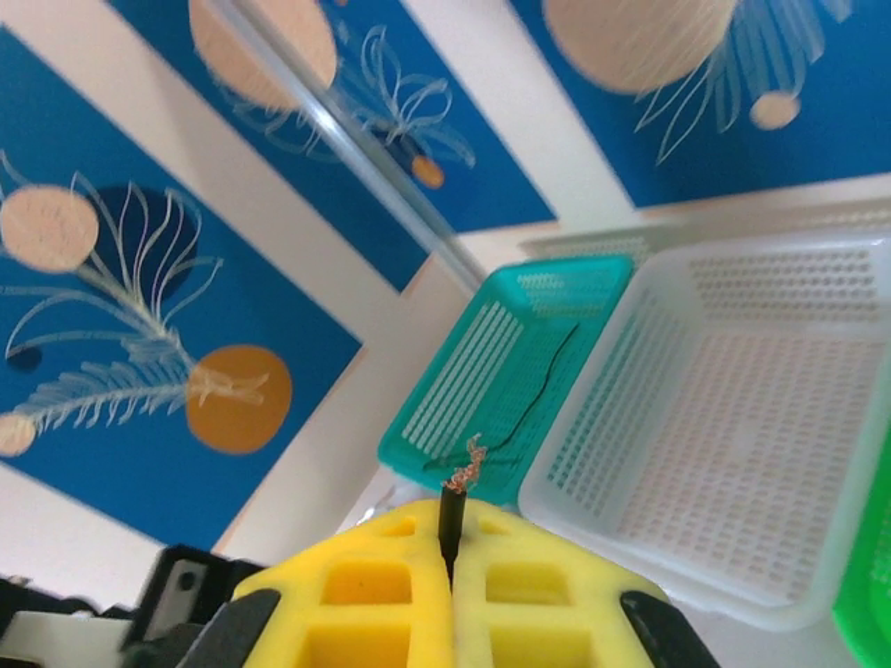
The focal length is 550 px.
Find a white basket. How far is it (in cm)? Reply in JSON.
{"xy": [706, 458], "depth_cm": 53.7}
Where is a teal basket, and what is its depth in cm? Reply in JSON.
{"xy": [499, 379], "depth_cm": 82.4}
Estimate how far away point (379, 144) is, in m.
0.874
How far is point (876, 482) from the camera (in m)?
0.353
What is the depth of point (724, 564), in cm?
46.6
